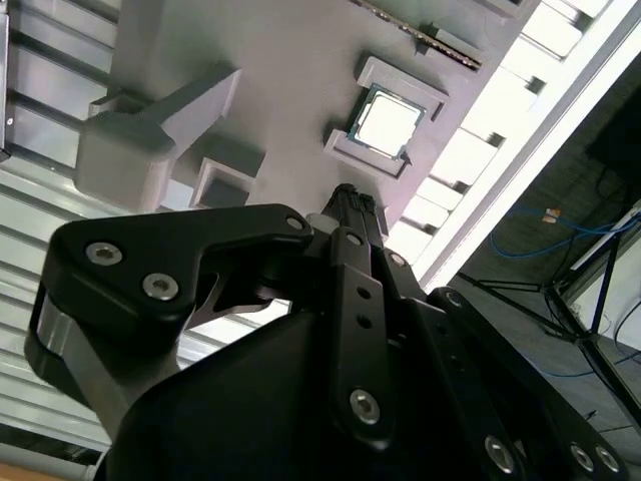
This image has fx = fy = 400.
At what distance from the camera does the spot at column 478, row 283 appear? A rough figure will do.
1.21 metres, roughly.

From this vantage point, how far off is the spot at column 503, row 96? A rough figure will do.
Its depth is about 0.25 metres.

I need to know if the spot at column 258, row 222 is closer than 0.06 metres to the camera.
no

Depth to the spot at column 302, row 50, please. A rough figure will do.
That's 0.24 metres.

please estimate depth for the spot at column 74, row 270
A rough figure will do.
Looks like 0.07 metres.

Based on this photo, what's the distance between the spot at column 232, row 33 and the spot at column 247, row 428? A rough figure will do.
It comes to 0.24 metres.

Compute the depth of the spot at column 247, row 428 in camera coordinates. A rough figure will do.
It's 0.06 metres away.

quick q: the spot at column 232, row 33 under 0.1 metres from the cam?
no

